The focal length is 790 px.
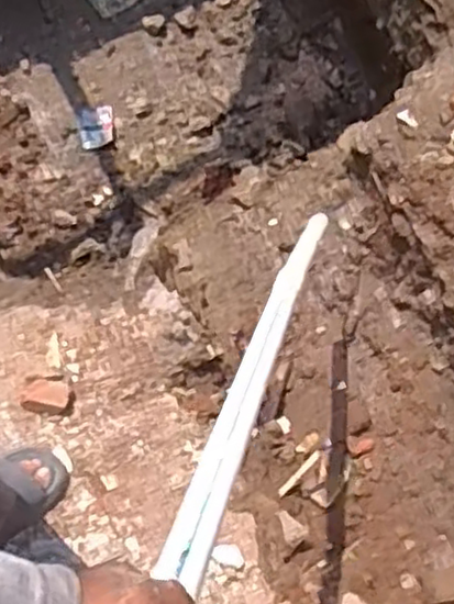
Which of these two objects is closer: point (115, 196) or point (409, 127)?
point (409, 127)

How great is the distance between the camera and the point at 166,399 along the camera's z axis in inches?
50.36

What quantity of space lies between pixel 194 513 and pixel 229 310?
0.951 meters

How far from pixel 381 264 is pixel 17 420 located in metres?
0.702

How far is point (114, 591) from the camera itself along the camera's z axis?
42.0 centimetres

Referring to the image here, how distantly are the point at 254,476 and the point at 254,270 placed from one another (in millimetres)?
409

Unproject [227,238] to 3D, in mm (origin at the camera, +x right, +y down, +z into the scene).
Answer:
(2, -120, 1515)

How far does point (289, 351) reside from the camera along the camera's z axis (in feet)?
4.852

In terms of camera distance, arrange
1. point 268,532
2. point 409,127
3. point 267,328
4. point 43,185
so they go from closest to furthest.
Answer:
point 267,328, point 268,532, point 409,127, point 43,185

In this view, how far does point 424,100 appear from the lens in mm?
1419

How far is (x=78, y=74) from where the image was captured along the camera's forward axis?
191.5 centimetres

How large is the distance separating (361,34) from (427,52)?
0.356 meters

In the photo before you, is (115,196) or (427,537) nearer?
(427,537)

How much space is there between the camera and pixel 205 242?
4.976 ft

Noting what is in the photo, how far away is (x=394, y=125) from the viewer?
1.391 m

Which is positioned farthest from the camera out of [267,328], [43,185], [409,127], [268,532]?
[43,185]

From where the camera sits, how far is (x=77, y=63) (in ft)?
6.308

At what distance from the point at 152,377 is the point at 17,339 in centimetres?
21.9

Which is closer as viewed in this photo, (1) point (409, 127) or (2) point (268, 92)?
(1) point (409, 127)

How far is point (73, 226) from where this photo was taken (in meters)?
1.886

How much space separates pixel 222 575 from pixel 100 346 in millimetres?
405

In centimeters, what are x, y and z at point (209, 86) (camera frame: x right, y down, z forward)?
(-4.0, -52.1, 193.5)

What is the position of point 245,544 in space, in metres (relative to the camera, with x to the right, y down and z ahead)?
(0.030, 0.381, 1.226)
